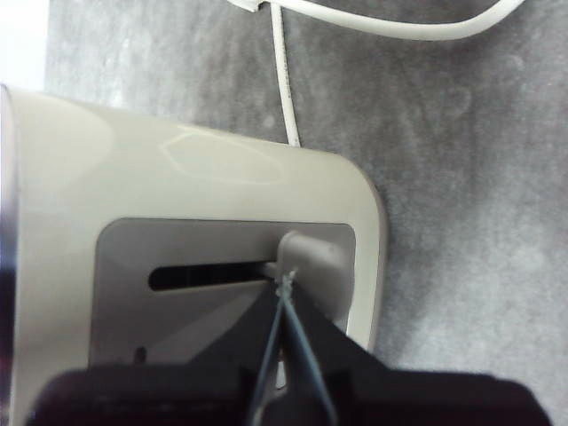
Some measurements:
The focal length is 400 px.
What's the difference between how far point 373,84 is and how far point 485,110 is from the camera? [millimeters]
about 43mm
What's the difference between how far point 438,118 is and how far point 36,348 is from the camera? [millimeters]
about 102mm
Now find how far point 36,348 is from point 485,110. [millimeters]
about 187mm
